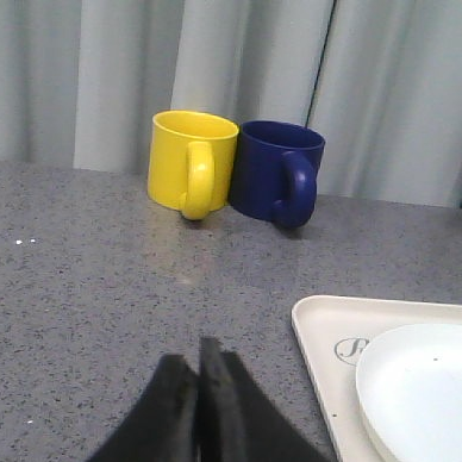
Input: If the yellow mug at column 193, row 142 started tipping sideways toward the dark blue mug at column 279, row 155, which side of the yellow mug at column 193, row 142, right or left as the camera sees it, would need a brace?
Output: right
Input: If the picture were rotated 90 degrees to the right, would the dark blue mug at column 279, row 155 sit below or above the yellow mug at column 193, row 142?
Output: below
